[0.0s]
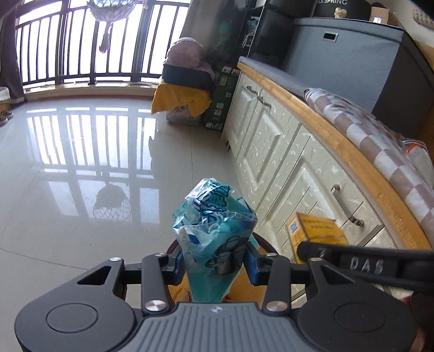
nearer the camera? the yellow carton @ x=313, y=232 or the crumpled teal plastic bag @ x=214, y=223 crumpled teal plastic bag
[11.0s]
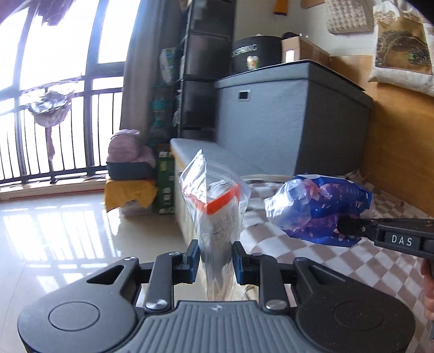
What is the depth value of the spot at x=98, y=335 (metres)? 0.04
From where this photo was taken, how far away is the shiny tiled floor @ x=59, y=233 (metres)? 1.04
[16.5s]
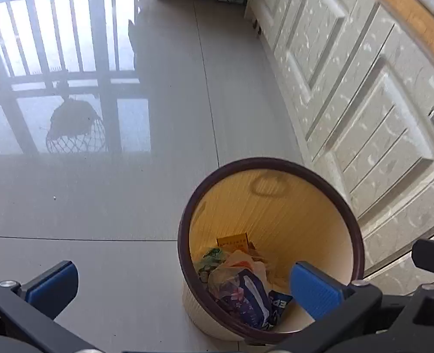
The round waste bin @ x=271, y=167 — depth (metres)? 0.46
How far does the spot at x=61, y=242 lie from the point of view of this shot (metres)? 0.59
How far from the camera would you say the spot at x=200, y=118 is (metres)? 0.84
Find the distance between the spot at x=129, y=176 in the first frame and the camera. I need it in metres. 0.86
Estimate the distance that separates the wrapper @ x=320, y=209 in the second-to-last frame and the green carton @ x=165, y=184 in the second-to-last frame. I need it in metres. 1.22
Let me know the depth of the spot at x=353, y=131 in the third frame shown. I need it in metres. 0.56
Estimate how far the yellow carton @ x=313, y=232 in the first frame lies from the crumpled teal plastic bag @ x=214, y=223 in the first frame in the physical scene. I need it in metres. 0.11
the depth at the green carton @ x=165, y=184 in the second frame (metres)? 1.32
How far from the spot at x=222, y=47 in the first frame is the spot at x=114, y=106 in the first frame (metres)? 0.96
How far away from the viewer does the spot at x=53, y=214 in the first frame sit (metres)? 0.59
